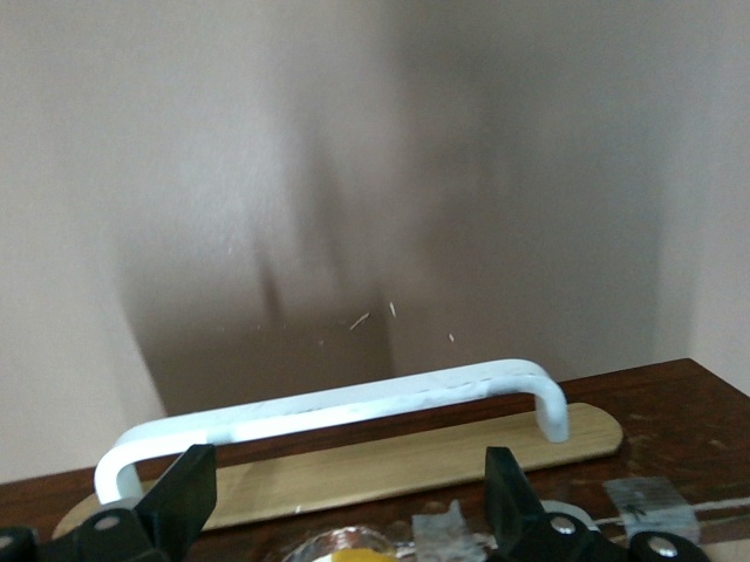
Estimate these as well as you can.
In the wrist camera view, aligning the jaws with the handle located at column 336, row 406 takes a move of 0.2 inches left and 0.7 inches up.
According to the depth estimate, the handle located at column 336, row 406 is 6.5 inches from the camera.
